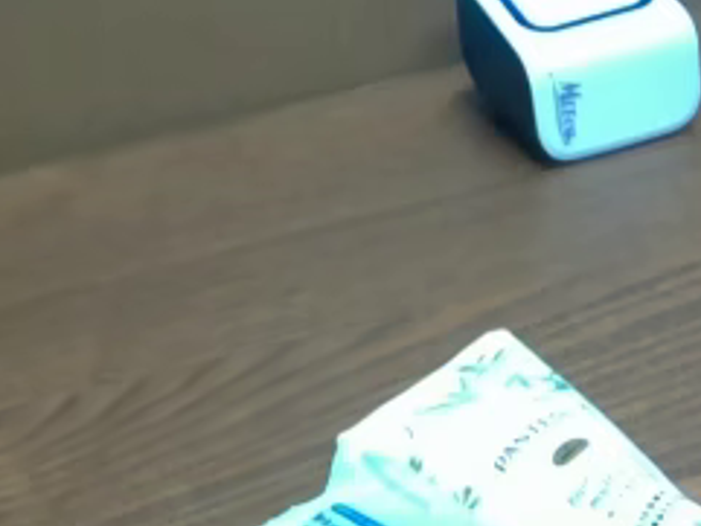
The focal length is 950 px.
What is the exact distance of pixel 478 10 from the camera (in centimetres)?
51.1

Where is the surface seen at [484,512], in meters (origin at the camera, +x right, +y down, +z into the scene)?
(0.037, 0.071, 0.280)

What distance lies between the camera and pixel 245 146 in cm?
57.7

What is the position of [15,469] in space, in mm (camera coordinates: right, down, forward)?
(-132, 81, 359)

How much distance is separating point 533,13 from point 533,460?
0.284 m

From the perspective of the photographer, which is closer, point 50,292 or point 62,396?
point 62,396

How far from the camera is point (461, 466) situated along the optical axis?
0.984 feet

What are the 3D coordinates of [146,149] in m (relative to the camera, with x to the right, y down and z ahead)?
(-0.133, -0.074, 0.601)

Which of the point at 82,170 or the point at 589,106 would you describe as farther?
the point at 82,170

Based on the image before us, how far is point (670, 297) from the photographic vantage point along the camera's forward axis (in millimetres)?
398

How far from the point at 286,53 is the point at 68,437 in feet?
1.088

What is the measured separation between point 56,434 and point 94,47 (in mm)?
304

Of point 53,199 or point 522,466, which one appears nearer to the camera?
point 522,466

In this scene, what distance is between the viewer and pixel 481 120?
1.830 ft

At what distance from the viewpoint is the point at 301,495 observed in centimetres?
33.1

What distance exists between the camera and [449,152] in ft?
1.748

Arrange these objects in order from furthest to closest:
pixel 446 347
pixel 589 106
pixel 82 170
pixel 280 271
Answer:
pixel 82 170, pixel 589 106, pixel 280 271, pixel 446 347

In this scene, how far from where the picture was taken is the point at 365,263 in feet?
1.476

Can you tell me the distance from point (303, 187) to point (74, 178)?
0.159 m

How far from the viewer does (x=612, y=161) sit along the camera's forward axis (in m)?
0.496

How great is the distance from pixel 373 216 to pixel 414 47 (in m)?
0.194

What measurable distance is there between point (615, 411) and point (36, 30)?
421 mm

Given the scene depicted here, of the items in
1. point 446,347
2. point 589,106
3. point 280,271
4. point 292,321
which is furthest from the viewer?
point 589,106
